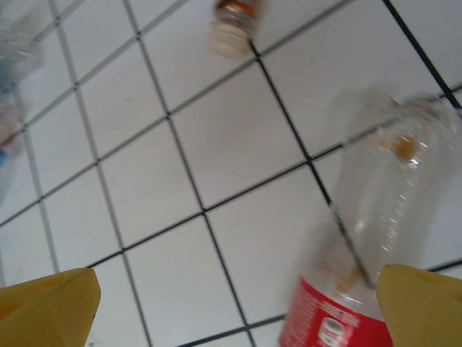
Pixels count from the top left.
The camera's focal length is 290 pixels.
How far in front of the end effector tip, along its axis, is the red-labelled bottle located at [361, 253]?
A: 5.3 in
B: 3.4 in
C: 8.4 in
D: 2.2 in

B

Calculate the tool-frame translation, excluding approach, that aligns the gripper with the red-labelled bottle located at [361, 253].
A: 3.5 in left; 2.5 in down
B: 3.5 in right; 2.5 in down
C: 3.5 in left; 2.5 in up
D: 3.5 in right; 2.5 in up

B

